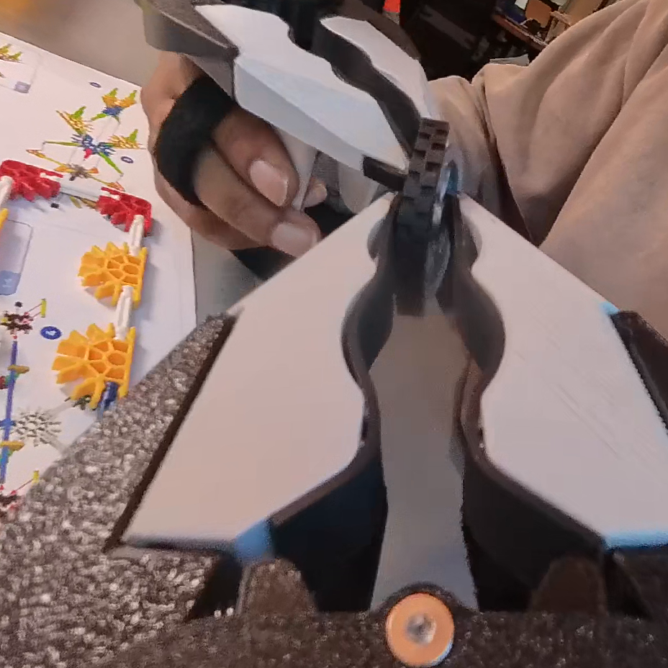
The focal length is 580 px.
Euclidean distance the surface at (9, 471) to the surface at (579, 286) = 0.17 metres.
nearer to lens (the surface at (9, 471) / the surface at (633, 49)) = The surface at (9, 471).
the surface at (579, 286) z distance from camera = 0.10 metres.
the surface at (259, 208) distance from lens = 0.20 metres.
